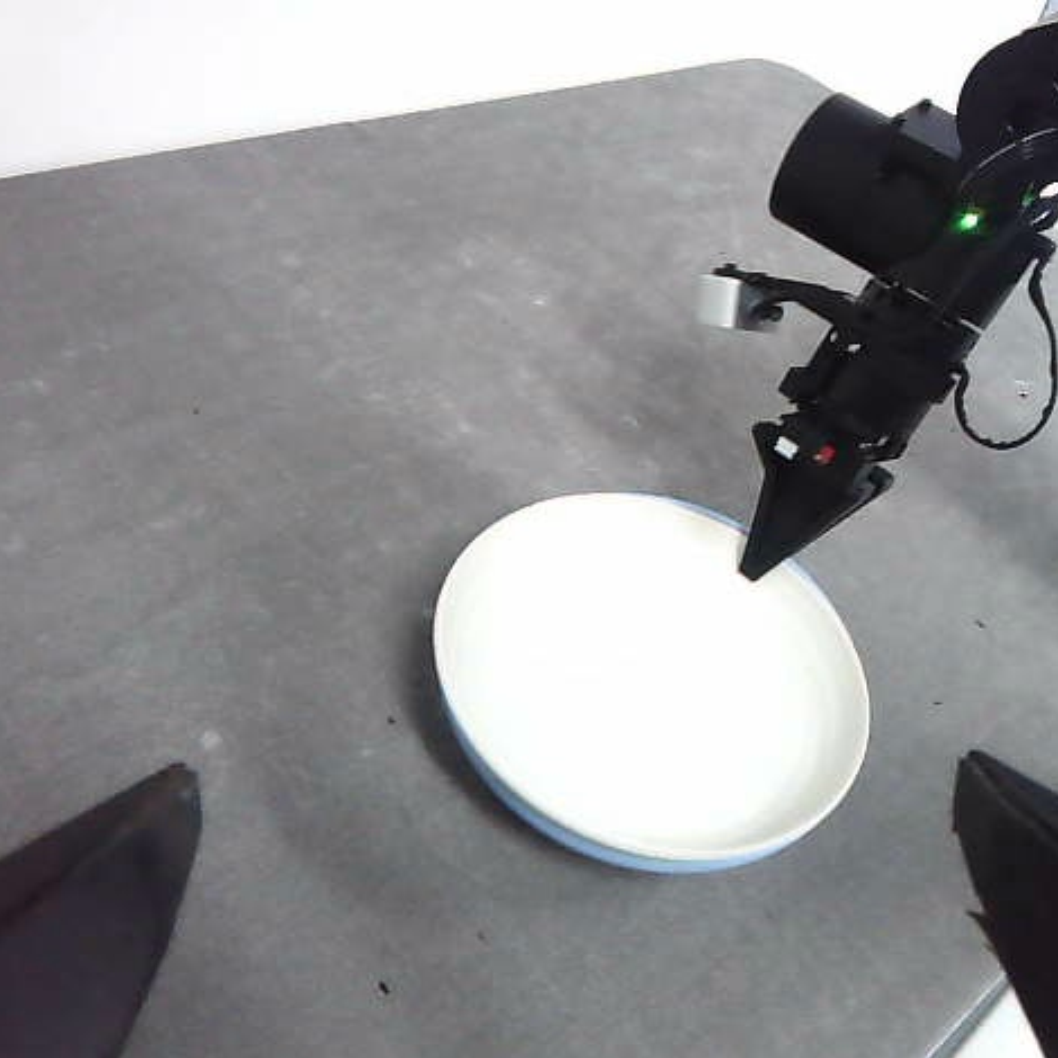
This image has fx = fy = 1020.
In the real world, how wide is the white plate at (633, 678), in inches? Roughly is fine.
8in
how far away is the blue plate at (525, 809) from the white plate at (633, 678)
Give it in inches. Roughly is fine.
4in
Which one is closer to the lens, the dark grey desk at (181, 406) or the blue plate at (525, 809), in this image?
the blue plate
